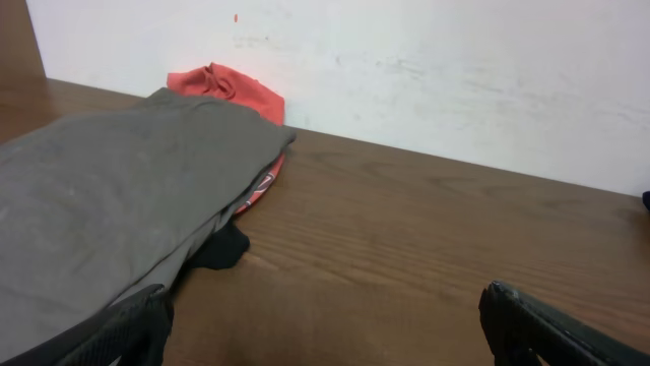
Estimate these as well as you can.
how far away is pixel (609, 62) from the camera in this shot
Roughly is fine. Maybe 52cm.
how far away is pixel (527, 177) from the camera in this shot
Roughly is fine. Maybe 62cm.
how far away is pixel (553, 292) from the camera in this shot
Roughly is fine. Maybe 36cm.
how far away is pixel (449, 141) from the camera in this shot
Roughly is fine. Maybe 61cm.
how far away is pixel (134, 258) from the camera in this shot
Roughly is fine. Maybe 26cm.
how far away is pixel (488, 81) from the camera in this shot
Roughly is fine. Maybe 55cm.
